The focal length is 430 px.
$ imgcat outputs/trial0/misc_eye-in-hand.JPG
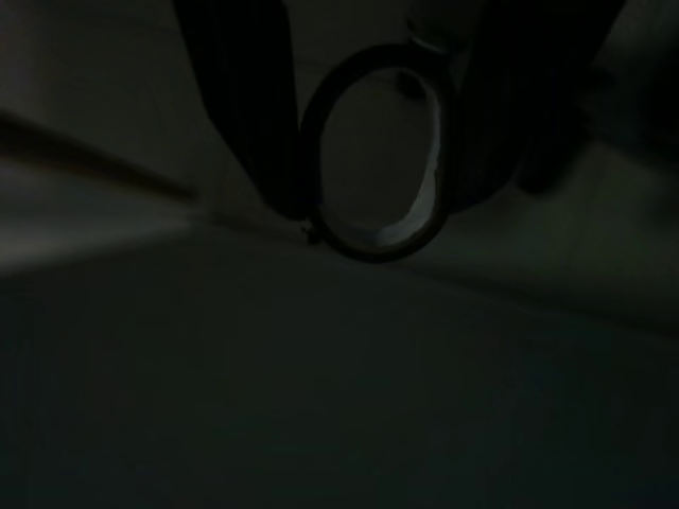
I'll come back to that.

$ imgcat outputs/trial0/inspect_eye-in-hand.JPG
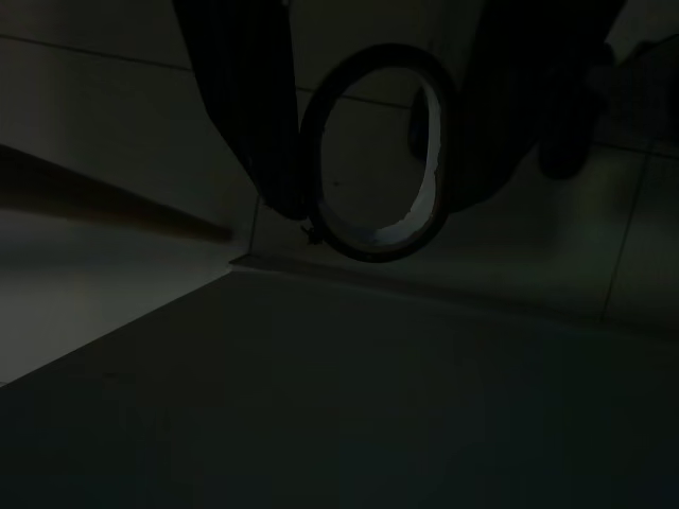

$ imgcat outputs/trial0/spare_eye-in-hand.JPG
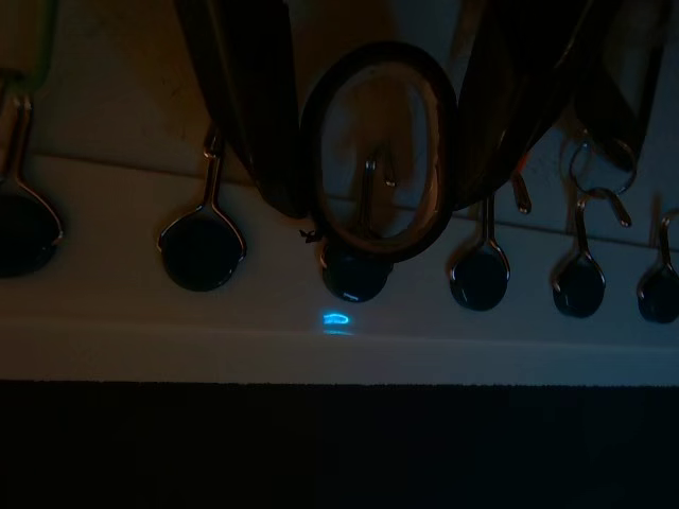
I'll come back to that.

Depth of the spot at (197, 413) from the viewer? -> 116 mm
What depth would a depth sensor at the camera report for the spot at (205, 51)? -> 63 mm
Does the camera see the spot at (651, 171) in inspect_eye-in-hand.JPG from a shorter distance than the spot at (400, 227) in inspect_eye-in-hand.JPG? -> no
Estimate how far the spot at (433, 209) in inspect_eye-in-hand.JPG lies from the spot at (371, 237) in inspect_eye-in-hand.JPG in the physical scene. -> 17 mm
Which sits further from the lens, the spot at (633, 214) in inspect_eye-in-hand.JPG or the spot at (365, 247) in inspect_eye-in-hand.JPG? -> the spot at (633, 214) in inspect_eye-in-hand.JPG
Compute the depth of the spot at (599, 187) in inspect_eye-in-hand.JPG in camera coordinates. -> 531 mm
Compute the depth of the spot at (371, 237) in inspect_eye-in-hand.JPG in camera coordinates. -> 99 mm
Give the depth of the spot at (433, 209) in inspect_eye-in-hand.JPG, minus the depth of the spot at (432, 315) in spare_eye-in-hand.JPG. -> -45 mm
